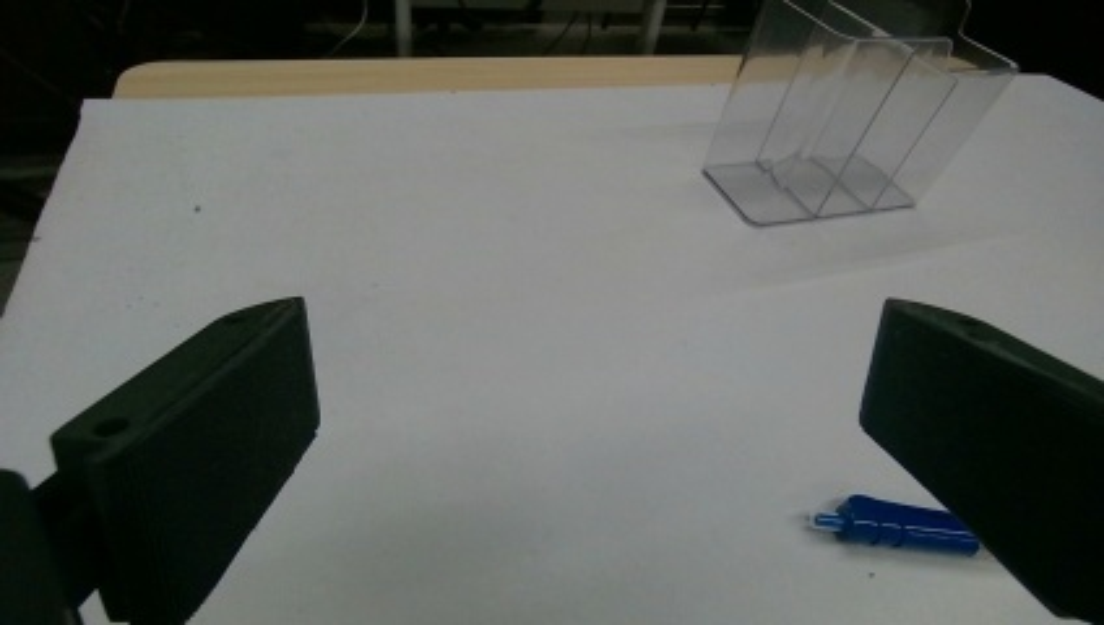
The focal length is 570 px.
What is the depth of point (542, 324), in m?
0.239
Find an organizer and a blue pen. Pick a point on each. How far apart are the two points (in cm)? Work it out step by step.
Organizer: pixel (868, 87), depth ≈ 27.5 cm
Blue pen: pixel (870, 522), depth ≈ 18.4 cm
Difference across the image ≈ 18.6 cm
Depth difference = 27.5 - 18.4 = 9.1 cm
Straight-line distance = sqrt(difference across the image^2 + depth difference^2) = sqrt(18.6^2 + 9.1^2) = 20.7 cm
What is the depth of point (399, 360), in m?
0.216
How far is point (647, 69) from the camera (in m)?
0.479
